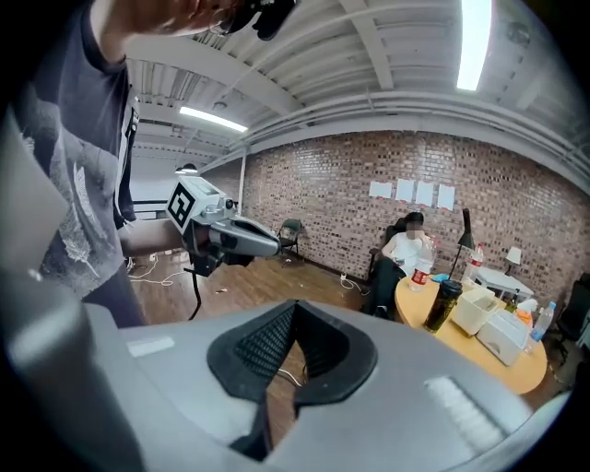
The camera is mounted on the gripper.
camera range to the spot at 426,215 ... 4.5 feet
distance camera to the spot at 420,297 ... 1.8 feet
spatial distance the spot at 292,207 to the spot at 426,215 ... 7.1 feet
distant one of the spot at 292,207, the spot at 229,238 ... the spot at 292,207
dist the spot at 420,297 to the spot at 253,126 ... 13.5 feet
the spot at 339,233 z distance from camera ... 7.1 feet
the spot at 330,225 depth ... 7.3 feet
estimated depth of the spot at 253,126 ... 9.3 feet
